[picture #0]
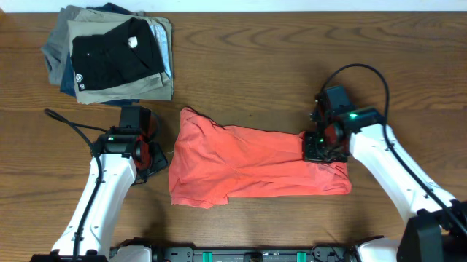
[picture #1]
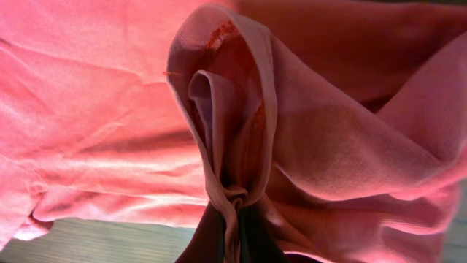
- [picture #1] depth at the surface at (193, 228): 21 centimetres
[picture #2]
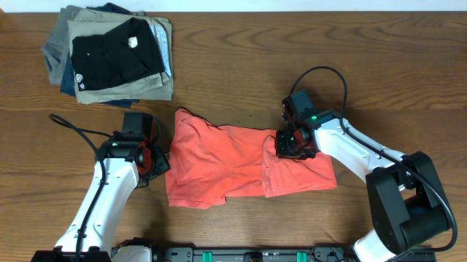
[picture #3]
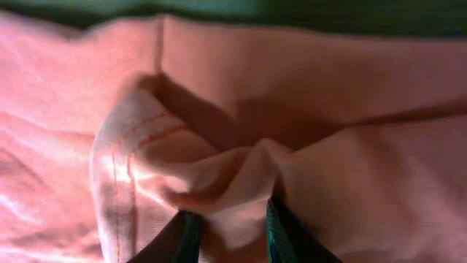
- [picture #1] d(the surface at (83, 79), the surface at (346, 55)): 17 centimetres
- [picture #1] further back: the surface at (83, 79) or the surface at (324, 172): the surface at (83, 79)
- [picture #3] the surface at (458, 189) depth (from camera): 8 centimetres
